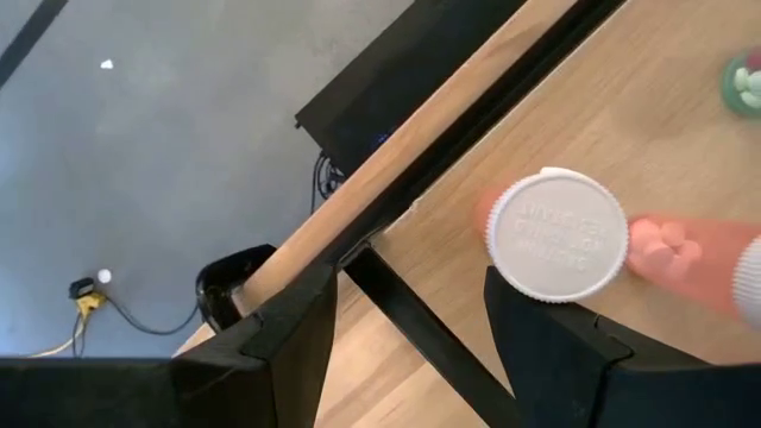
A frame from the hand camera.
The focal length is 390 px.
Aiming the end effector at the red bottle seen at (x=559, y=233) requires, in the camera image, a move up.
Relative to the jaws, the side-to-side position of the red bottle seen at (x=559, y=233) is 0.027 meters to the right.
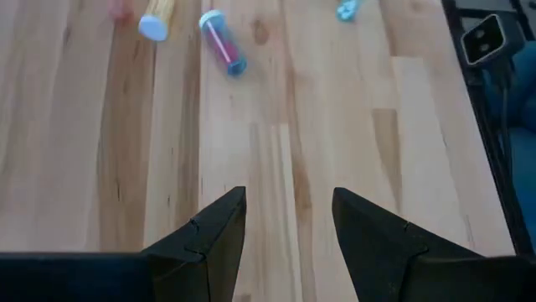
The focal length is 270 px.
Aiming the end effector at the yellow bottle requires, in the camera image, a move up.
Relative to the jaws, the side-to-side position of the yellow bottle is 0.118 meters to the left.
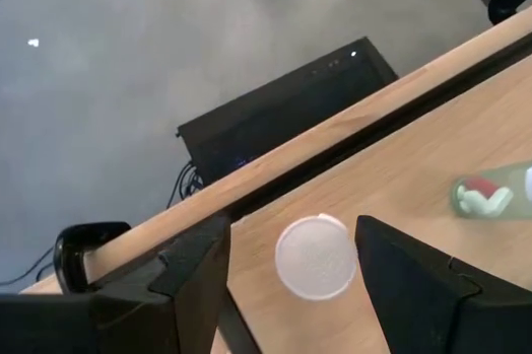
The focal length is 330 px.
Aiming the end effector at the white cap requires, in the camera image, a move down.
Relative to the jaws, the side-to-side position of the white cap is 0.013 meters to the right.
